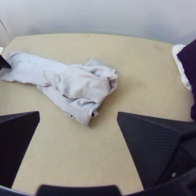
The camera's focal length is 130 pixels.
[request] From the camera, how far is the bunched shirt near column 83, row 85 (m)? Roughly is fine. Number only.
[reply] 0.30
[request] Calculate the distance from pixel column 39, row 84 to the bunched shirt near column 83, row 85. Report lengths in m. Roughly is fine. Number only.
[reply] 0.16
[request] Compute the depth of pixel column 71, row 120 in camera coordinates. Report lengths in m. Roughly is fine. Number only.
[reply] 0.33
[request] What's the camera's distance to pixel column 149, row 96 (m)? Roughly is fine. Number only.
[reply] 0.33
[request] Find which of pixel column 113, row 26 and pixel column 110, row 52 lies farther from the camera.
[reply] pixel column 113, row 26
